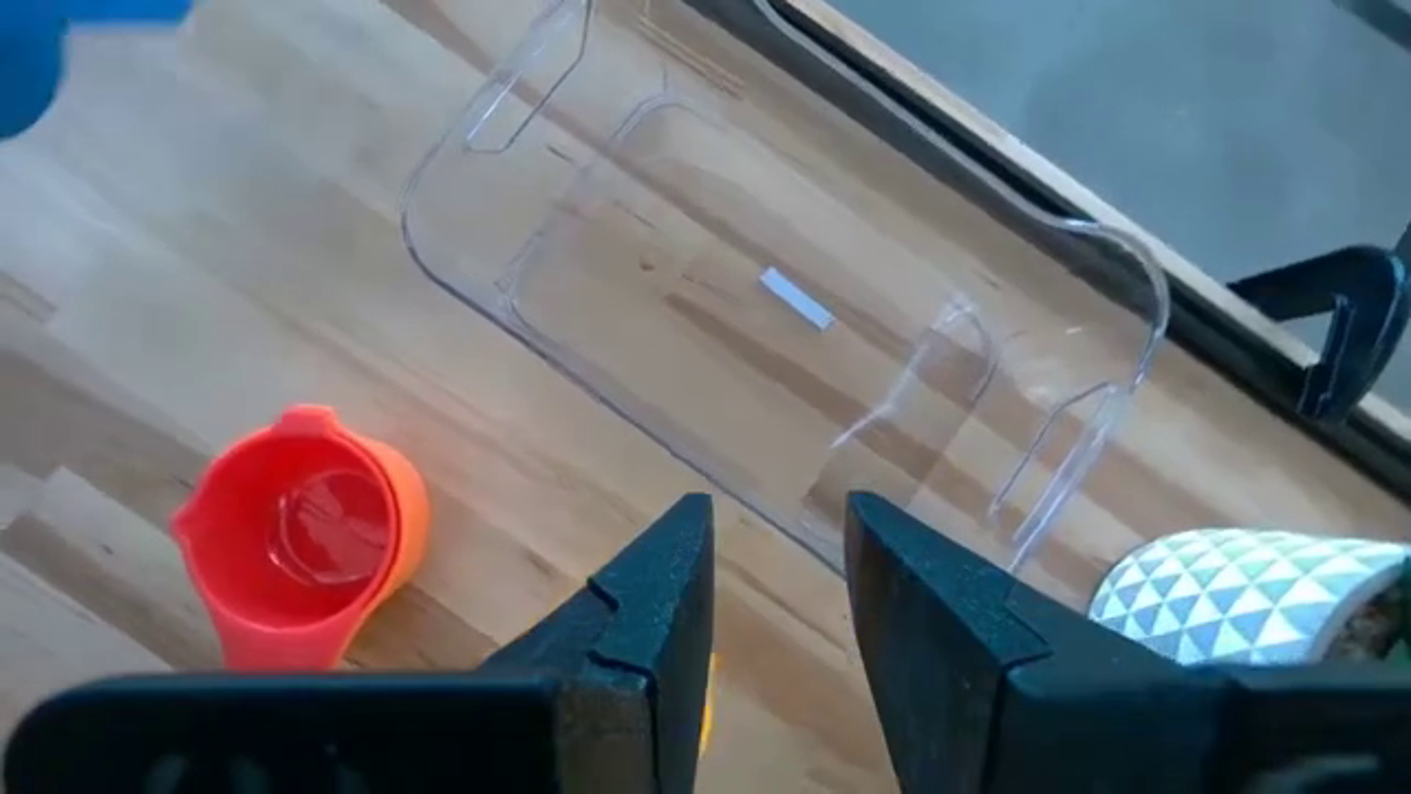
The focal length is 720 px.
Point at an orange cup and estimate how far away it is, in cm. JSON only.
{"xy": [300, 521], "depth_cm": 31.5}
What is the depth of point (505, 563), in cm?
33.9
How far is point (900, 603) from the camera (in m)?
0.08
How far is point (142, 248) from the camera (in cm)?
33.8
